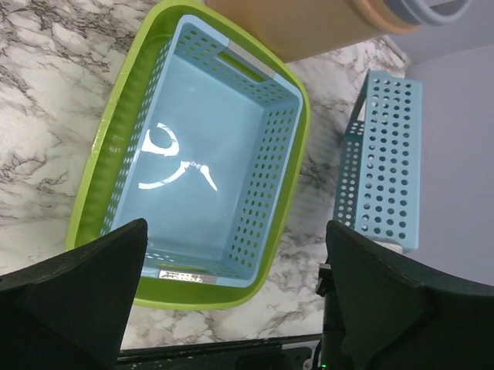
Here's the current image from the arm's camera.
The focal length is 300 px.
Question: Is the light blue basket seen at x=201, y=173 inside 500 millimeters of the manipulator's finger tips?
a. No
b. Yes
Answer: b.

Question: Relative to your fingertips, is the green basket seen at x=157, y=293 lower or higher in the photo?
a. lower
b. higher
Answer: a.

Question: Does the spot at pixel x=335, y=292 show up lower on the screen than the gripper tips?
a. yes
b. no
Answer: a.

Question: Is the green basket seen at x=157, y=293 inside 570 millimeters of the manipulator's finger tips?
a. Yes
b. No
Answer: a.

